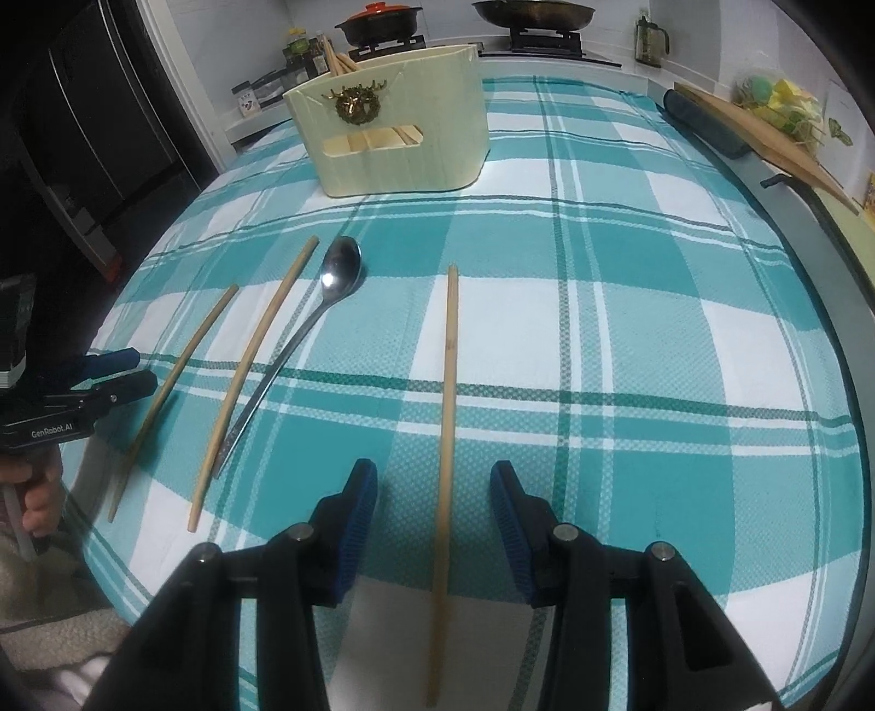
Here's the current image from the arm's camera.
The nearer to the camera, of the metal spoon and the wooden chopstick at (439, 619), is the wooden chopstick.
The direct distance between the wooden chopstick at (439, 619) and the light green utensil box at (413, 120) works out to 31.0 cm.
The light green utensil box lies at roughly 20.2 cm from the camera.
